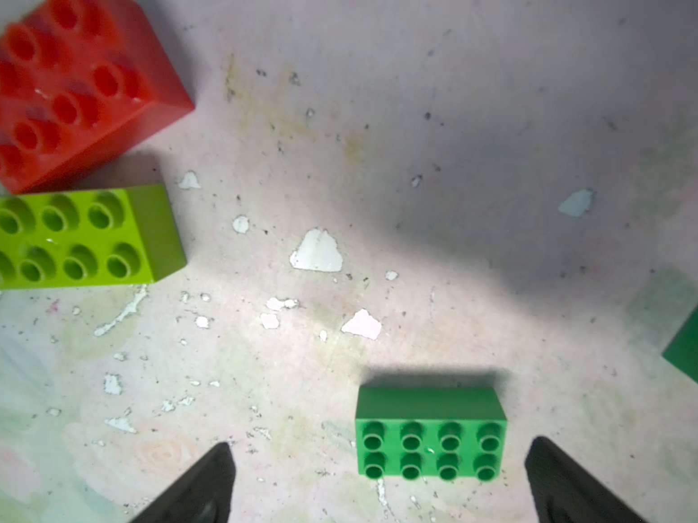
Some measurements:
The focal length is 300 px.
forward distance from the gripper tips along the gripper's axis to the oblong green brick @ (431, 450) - 0.9in.
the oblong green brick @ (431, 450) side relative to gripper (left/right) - Right.
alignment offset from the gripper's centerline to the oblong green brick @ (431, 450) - Right 0.9in, then down 1.2in.
